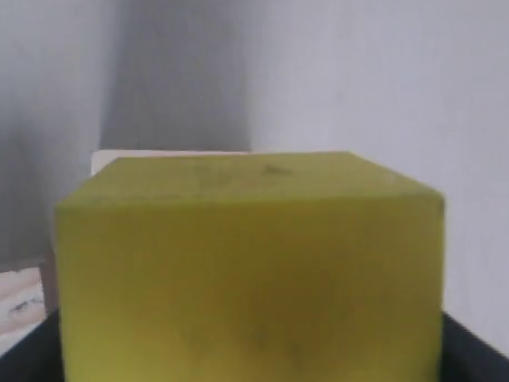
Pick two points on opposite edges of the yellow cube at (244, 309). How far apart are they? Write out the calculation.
Actual size ~ 5.6 cm
Endpoints: (60, 309), (440, 309)
Size in pixels = 440 - 60 = 380 px
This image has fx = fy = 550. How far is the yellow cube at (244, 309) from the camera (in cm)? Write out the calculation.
Depth = focal length * actual size / size in pixels = 550 * 5.6 / 380 = 8.1 cm
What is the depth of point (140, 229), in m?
0.077
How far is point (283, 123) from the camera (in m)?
0.286
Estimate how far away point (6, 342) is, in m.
0.208
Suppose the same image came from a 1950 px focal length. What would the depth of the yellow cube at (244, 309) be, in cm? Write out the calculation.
Depth = focal length * actual size / size in pixels = 1950 * 5.6 / 380 = 28.7 cm
